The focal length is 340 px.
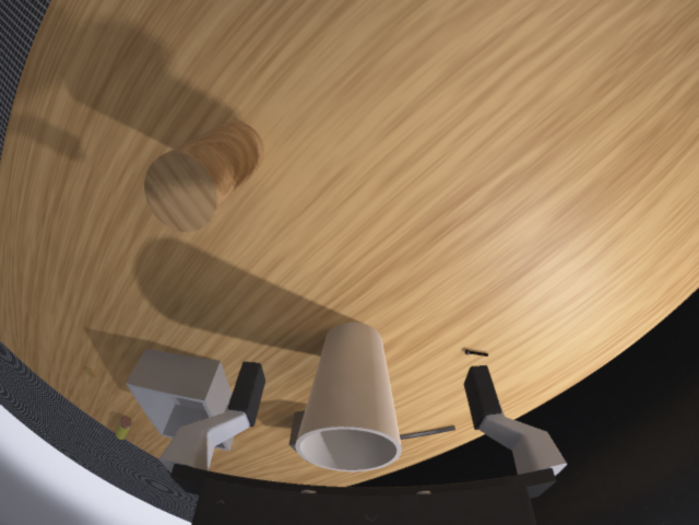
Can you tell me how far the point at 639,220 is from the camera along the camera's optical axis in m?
0.20

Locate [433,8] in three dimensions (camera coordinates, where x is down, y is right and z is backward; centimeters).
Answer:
(-13.6, 4.5, -14.2)

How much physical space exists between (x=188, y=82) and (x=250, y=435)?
383 mm

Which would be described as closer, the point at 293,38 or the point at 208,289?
the point at 293,38

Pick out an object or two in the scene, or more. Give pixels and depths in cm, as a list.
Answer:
- tray [179,383]: 26.6 cm
- marker [123,428]: 37.8 cm
- cylinder [202,175]: 12.5 cm
- cup [351,405]: 18.5 cm
- bolt [476,353]: 26.9 cm

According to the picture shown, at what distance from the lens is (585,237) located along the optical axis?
0.687 ft

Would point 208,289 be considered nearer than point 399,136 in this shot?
No

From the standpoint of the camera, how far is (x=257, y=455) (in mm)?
403

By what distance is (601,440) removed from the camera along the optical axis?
37.8 centimetres

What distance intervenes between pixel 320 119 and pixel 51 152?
22.2cm

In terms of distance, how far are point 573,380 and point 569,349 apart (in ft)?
0.20

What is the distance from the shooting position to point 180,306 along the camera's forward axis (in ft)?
0.85

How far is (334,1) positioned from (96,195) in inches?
8.51

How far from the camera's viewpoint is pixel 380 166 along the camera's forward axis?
0.19 meters

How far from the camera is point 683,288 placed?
229 mm

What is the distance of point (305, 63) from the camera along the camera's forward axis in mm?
163

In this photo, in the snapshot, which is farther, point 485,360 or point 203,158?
point 485,360

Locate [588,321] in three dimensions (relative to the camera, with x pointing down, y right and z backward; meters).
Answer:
(0.053, 0.217, -0.252)
